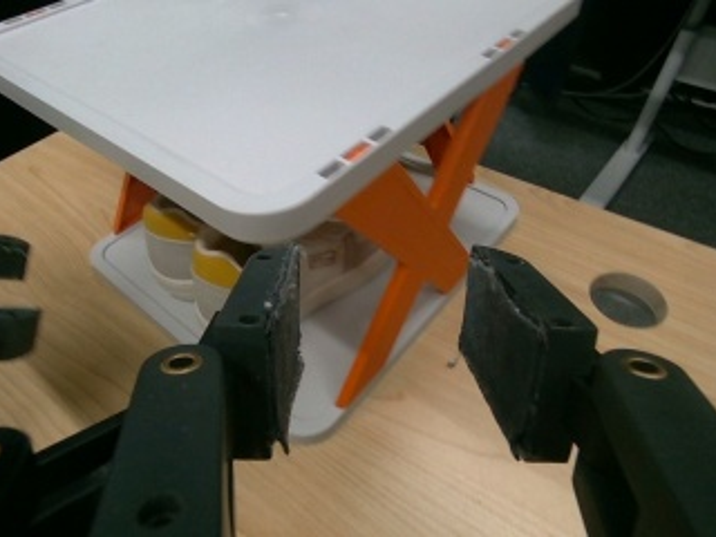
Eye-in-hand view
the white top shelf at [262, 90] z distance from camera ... 20.4 centimetres.
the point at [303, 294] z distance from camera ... 31.2 centimetres.
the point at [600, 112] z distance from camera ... 165.3 centimetres.
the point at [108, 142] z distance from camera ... 17.3 centimetres.
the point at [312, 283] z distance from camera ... 30.5 centimetres.
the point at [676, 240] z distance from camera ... 37.6 centimetres.
